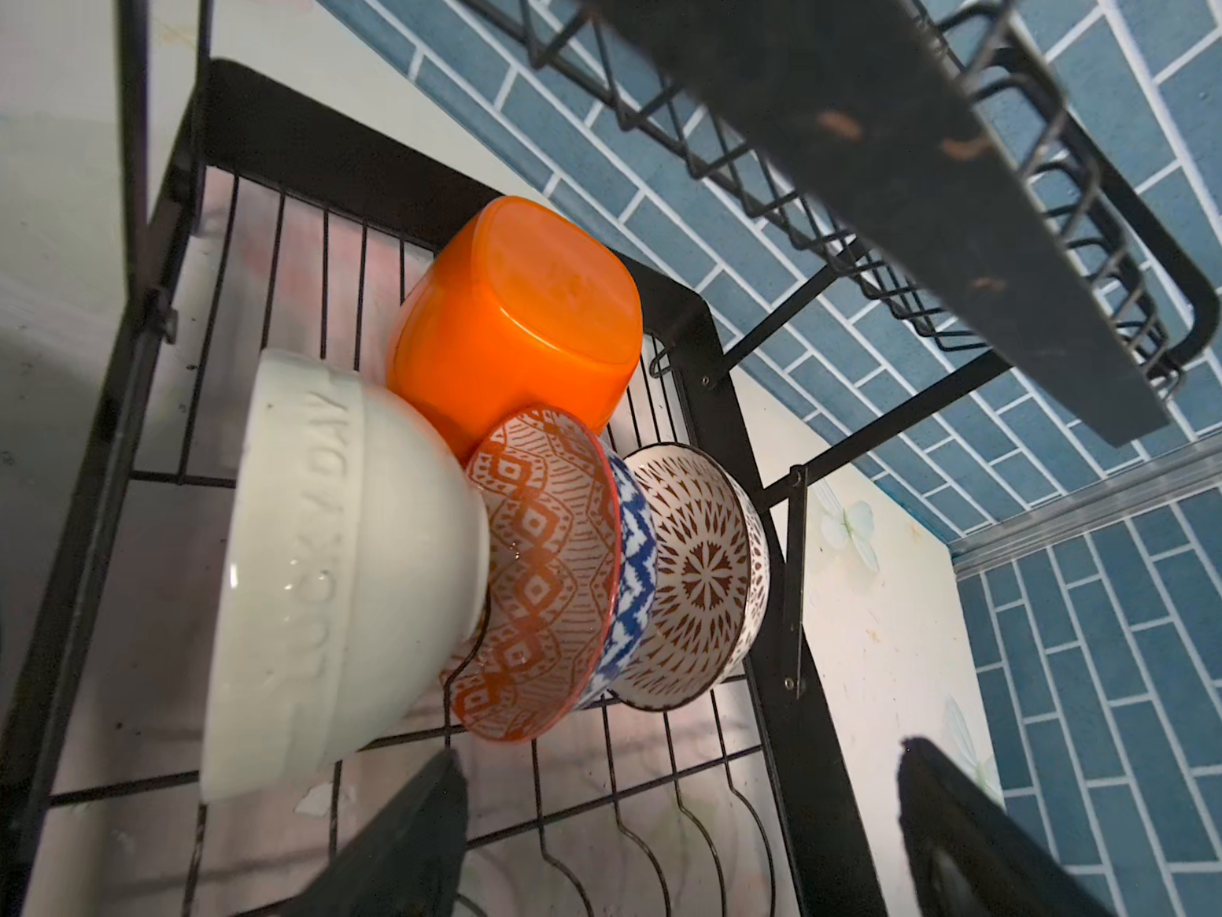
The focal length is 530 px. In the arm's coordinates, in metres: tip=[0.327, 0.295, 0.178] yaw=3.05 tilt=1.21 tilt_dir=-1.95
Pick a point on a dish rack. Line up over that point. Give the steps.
Dish rack: at (1060, 312)
Spot straight below the gripper: (407, 838)
Offset right in the image ≈ 0.033 m
Offset up in the image ≈ 0.065 m
Image right, in the arm's axes = (cos(yaw), sin(yaw)) = (cos(3.05), sin(3.05)) = (-0.996, 0.091)
Image up, in the arm's axes = (-sin(yaw), cos(yaw)) = (-0.091, -0.996)
Move = offset right × image right + offset up × image up = 0.033 × (-0.996, 0.091) + 0.065 × (-0.091, -0.996) = (-0.039, -0.062) m
Goal = tip + move = (0.327, 0.295) + (-0.039, -0.062) = (0.288, 0.233) m
Length of the move = √((-0.039)² + (-0.062)²) = 0.073 m
Lined up before moving (within 0.02 m)? 0.073 ≥ 0.02, so no
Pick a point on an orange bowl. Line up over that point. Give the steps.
Orange bowl: at (519, 328)
Spot straight below the gripper: (407, 838)
Offset right in the image ≈ -0.029 m, after correcting for the viewing angle (in raw pixels, the point is right of the landing spot)
Offset up in the image ≈ 0.150 m
Image right, in the arm's axes = (cos(yaw), sin(yaw)) = (cos(3.05), sin(3.05)) = (-0.996, 0.091)
Image up, in the arm's axes = (-sin(yaw), cos(yaw)) = (-0.091, -0.996)
Move = offset right × image right + offset up × image up = -0.029 × (-0.996, 0.091) + 0.150 × (-0.091, -0.996) = (0.015, -0.152) m
Goal = tip + move = (0.327, 0.295) + (0.015, -0.152) = (0.342, 0.143) m
Length of the move = √(0.015² + (-0.152)²) = 0.153 m
Lined up before moving (within 0.02 m)? 0.153 ≥ 0.02, so no
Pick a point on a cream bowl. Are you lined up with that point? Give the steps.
Cream bowl: at (352, 597)
Spot straight below the gripper: (407, 838)
Offset right in the image ≈ -0.053 m
Offset up in the image ≈ 0.034 m
Image right, in the arm's axes = (cos(yaw), sin(yaw)) = (cos(3.05), sin(3.05)) = (-0.996, 0.091)
Image up, in the arm's axes = (-sin(yaw), cos(yaw)) = (-0.091, -0.996)
Move = offset right × image right + offset up × image up = -0.053 × (-0.996, 0.091) + 0.034 × (-0.091, -0.996) = (0.050, -0.039) m
Goal = tip + move = (0.327, 0.295) + (0.050, -0.039) = (0.377, 0.256) m
Length of the move = √(0.050² + (-0.039)²) = 0.063 m
Lined up (within 0.02 m)? 0.063 ≥ 0.02, so no
